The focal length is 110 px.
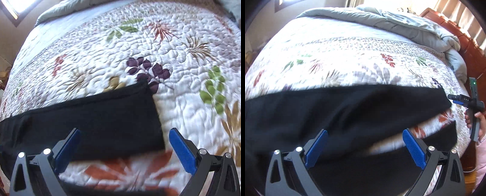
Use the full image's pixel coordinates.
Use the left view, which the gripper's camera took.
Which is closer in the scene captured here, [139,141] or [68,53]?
[139,141]

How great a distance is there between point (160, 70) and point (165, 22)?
0.559 feet

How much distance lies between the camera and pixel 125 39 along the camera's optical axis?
0.764 ft

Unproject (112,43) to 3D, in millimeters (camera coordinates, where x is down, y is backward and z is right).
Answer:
(-133, -237, -19)

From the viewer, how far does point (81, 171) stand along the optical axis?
0.14m

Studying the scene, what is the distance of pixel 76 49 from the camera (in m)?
0.28

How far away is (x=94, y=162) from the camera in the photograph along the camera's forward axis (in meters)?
0.14

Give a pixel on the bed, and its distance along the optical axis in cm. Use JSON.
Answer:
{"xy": [185, 107], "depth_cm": 14.6}

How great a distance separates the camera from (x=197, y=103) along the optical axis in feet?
0.46

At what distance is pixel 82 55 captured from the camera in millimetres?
249

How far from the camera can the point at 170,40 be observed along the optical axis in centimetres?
20.3

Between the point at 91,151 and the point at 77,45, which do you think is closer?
the point at 91,151

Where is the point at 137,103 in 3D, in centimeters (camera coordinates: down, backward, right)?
(0.8, -15.8, 2.5)

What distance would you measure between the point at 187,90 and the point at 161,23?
206 mm

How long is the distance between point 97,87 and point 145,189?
19.1 centimetres

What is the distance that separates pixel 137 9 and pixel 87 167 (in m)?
0.46

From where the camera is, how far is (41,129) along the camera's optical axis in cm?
19.1
